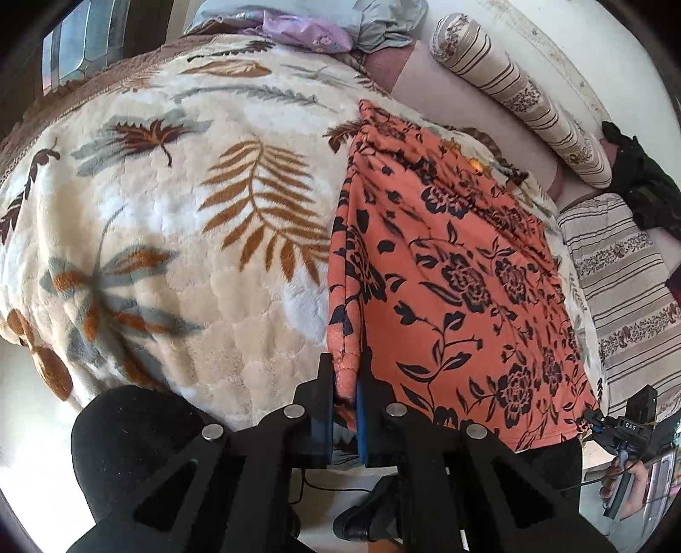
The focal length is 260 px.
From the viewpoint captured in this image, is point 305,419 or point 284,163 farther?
point 284,163

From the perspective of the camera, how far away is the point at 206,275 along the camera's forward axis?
0.484 ft

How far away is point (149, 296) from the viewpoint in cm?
12.6

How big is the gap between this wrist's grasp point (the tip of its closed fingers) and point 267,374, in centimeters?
4.8

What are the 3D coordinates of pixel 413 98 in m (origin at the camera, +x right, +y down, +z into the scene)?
(0.194, -0.505, 0.524)

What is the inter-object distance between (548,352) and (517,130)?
26.05 inches

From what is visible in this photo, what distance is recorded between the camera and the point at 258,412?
14.1 centimetres

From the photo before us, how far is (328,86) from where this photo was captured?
0.370 metres

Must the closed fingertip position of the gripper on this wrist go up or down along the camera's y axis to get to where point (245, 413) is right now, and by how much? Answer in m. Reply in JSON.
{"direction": "down", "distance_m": 0.038}

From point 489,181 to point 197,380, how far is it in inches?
20.72

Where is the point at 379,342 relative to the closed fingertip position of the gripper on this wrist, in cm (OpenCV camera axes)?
(2.7, -0.1, 4.1)

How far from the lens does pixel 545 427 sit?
0.213 meters

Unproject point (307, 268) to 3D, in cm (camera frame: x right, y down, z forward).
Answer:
(-2.2, -1.6, 17.7)

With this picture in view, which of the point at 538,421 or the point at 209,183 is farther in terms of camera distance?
the point at 538,421

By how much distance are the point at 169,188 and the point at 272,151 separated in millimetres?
108

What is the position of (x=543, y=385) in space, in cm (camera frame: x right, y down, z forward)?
(25.4, 11.6, 23.6)

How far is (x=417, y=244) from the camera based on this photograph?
0.782ft

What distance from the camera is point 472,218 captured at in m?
0.283

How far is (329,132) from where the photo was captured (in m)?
0.289

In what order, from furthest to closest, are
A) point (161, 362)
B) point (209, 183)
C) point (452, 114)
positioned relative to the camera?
point (452, 114) → point (209, 183) → point (161, 362)

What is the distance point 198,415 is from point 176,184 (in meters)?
0.168

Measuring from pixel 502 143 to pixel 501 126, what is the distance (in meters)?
0.054

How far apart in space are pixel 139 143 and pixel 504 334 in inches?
16.29

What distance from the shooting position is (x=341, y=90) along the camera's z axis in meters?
0.385

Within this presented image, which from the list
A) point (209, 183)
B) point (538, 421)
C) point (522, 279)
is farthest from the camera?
point (522, 279)

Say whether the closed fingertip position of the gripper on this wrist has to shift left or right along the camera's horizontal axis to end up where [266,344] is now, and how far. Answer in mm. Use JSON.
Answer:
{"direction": "left", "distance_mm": 43}
